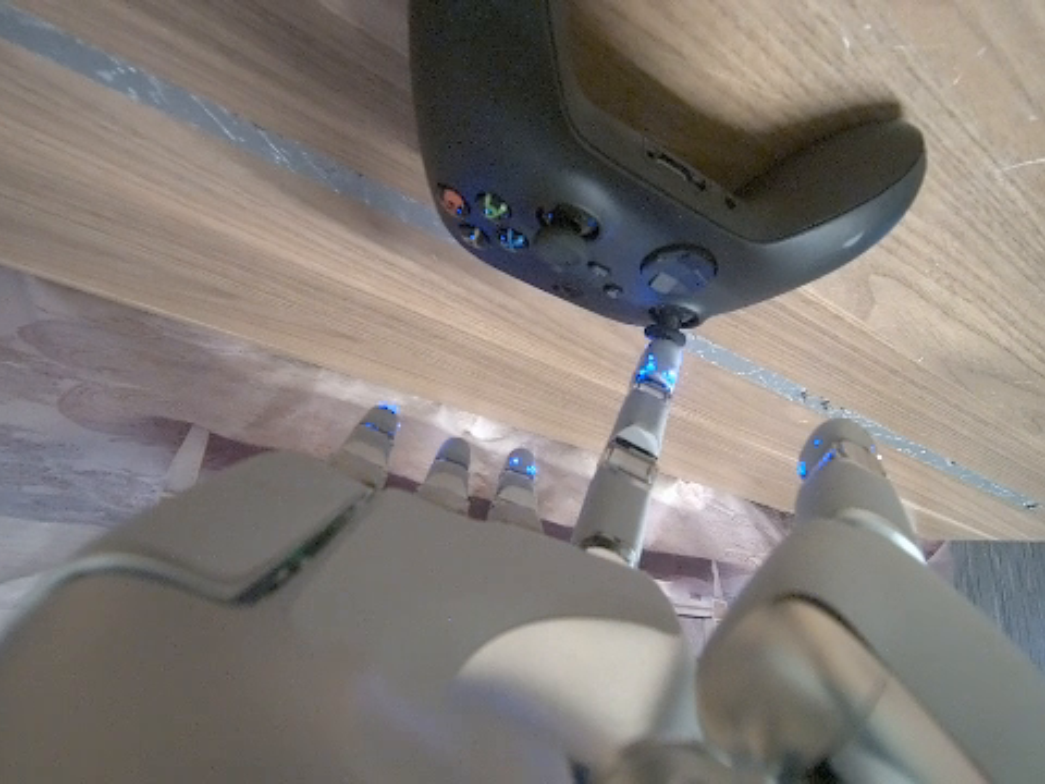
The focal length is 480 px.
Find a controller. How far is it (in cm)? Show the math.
Location: (573, 203)
Endpoints: (416, 103), (857, 254)
Span in the image = sqrt((857 - 416)^2 + (254 - 103)^2) = 466 px
Physical span: about 13.4 cm
Distance from the camera = focal length * physical span / span in the image = 480 * 13.4 / 466 = 13.8 cm
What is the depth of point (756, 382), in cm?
33.5
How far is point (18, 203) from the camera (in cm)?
26.5
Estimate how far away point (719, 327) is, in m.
0.28
